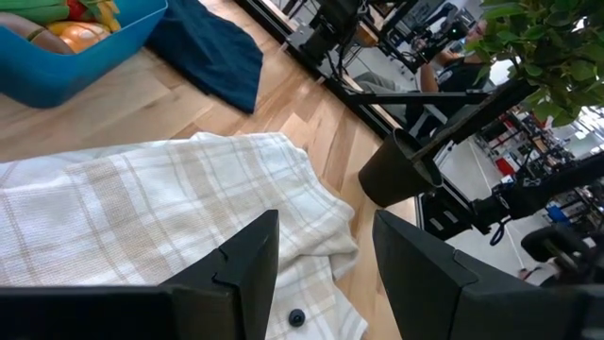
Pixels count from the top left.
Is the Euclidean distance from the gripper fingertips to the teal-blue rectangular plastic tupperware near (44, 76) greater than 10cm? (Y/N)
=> Y
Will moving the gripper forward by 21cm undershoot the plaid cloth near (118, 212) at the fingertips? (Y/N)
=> N
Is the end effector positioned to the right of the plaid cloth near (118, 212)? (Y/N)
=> Y
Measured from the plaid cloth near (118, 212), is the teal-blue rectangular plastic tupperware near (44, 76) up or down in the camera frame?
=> up
